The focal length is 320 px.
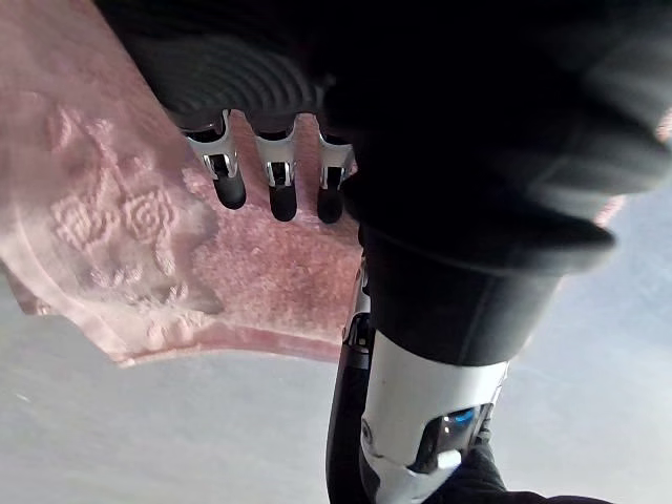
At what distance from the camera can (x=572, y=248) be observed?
0.05m

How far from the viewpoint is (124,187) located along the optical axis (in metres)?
0.23

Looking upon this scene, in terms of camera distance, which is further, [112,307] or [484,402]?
[112,307]

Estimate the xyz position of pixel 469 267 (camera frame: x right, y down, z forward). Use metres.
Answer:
(0.021, 0.001, 0.052)

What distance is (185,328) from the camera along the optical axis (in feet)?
1.00

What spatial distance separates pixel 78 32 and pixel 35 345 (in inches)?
12.09

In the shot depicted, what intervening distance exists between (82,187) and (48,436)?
414mm

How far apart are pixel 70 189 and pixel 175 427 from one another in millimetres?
332

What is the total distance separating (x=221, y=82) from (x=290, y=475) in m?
0.60

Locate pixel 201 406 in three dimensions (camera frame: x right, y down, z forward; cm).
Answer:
(-17.5, 17.7, 38.8)

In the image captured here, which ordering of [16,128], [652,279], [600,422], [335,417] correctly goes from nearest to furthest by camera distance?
1. [335,417]
2. [16,128]
3. [652,279]
4. [600,422]

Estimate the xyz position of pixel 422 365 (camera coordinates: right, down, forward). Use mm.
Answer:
(17, 23, 70)

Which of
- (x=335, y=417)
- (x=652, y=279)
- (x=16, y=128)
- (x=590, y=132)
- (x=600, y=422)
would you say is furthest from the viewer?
(x=600, y=422)

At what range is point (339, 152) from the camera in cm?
15.6

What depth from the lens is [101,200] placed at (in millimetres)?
235

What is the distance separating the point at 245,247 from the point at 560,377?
352 millimetres

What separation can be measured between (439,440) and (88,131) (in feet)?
0.82

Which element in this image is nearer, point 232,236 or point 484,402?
point 484,402

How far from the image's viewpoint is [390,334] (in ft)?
0.24

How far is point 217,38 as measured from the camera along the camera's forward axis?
0.210ft

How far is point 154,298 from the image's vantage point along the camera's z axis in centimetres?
27.8

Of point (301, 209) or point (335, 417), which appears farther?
point (301, 209)

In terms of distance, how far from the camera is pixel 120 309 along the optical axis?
28.2 centimetres
